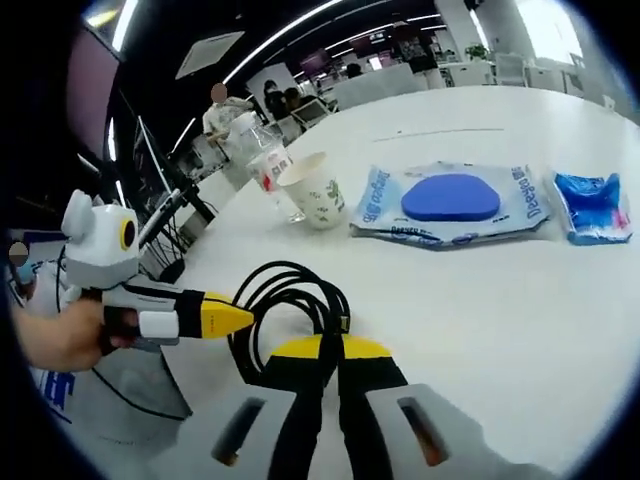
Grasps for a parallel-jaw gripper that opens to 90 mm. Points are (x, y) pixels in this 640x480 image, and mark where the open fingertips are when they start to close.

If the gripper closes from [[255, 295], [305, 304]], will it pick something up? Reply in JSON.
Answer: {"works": false, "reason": "slips"}

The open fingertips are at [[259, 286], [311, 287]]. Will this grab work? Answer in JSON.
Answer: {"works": true}

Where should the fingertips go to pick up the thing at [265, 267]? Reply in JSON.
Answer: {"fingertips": [[282, 294], [284, 272]]}

